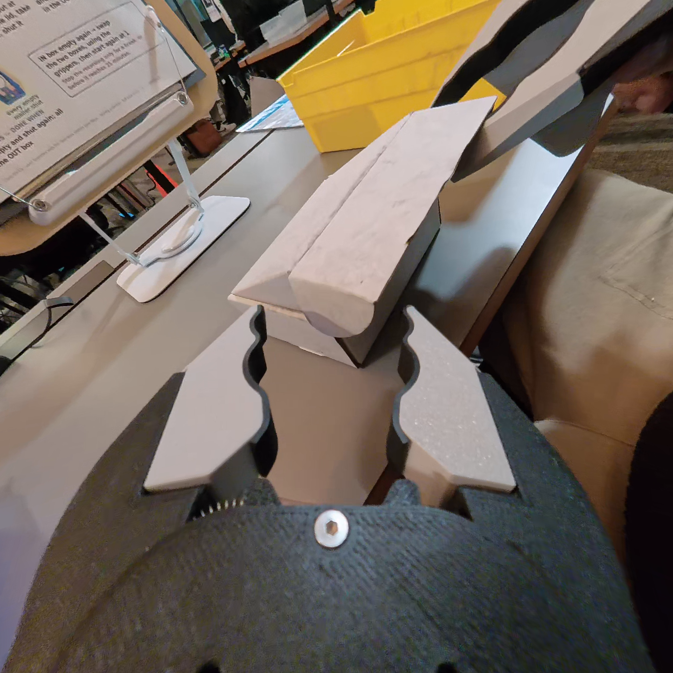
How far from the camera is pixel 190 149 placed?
397.9 centimetres

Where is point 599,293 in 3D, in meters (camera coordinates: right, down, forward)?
(0.214, -0.035, 0.230)

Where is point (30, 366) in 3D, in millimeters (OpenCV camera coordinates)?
(-453, 44, 419)

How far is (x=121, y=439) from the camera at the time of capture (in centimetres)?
7.0

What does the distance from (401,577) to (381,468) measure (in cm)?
12.2

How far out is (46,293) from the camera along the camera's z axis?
9.103ft

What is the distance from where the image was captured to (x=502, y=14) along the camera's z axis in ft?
0.523

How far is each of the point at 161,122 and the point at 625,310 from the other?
47.7 centimetres

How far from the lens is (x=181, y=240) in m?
0.435

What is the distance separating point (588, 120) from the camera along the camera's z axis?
0.154 metres

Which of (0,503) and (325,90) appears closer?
(0,503)

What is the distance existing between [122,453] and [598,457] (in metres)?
0.253

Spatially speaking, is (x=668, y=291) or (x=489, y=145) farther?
(x=668, y=291)

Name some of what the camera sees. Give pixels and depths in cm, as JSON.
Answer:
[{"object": "worktop", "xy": [109, 364], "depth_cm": 33.5}, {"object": "mailer box", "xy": [367, 233], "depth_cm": 14.4}]

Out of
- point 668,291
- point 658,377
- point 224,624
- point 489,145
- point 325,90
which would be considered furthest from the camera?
point 325,90

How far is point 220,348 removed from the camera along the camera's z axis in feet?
0.332

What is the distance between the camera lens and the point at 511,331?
0.957ft

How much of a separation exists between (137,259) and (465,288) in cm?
47.6
